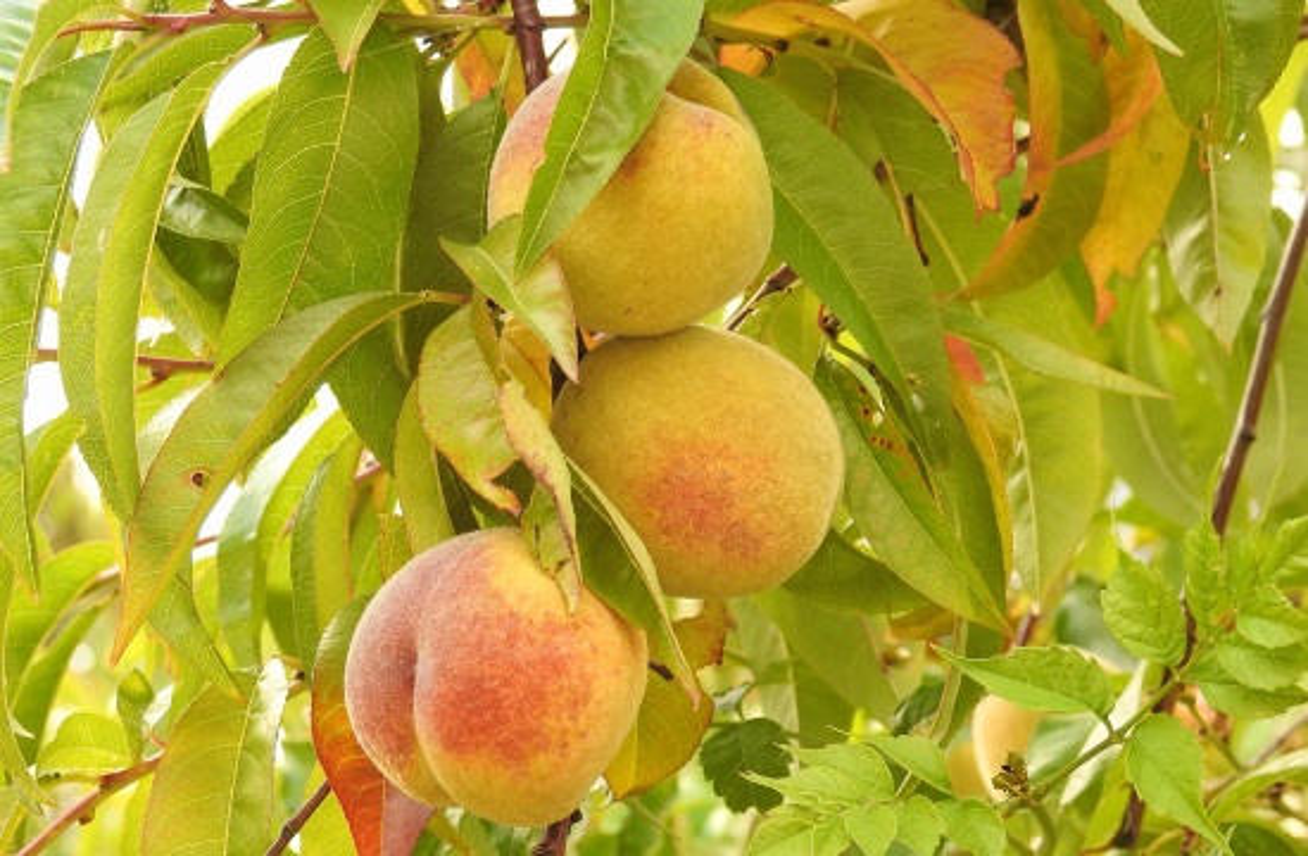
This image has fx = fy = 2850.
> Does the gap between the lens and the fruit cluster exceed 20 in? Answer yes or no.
Yes.
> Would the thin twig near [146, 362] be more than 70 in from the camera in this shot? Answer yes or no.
No.
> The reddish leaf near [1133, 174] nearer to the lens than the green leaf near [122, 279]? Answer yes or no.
No.
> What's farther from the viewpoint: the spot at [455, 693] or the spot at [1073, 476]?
The spot at [1073, 476].
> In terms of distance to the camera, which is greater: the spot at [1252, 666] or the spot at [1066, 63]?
The spot at [1066, 63].
